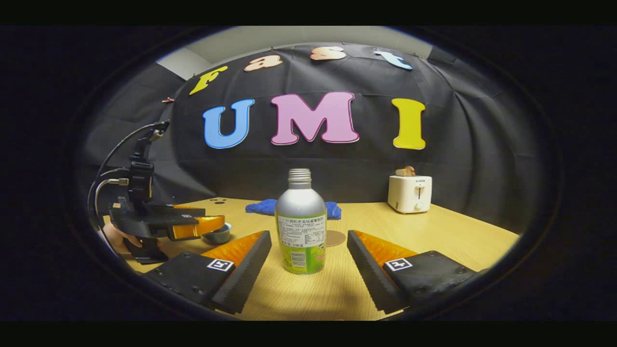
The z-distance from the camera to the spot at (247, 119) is 63.1 cm.
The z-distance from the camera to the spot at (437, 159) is 54.9 cm.
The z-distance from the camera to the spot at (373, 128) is 58.7 cm.
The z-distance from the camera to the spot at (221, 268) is 6.9 cm.
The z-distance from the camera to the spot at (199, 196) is 67.7 cm.
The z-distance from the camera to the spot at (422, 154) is 56.6 cm.
